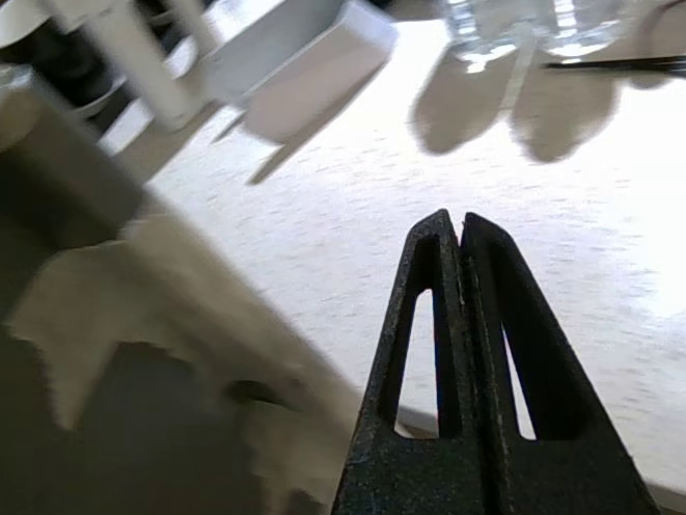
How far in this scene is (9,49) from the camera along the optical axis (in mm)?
663

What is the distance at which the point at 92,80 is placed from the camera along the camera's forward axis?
2.329ft

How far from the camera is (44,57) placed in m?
0.677

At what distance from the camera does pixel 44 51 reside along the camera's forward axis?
26.54 inches

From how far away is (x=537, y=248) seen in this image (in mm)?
401

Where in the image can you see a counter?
(667,245)
